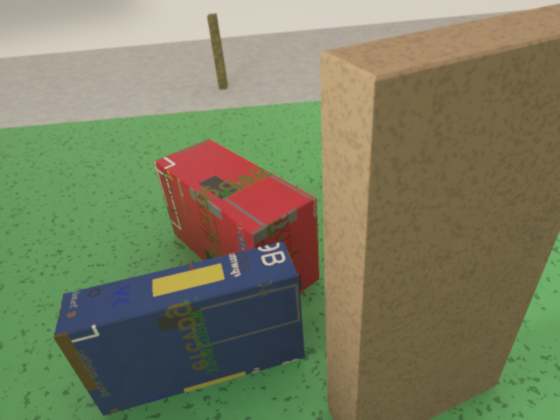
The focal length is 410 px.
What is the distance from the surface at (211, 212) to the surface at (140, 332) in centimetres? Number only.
8
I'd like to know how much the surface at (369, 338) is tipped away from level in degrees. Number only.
90
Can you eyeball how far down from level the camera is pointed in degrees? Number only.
36
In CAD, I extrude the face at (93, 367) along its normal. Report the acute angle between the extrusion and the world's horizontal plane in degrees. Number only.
0
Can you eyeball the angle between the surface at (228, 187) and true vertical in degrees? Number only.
90
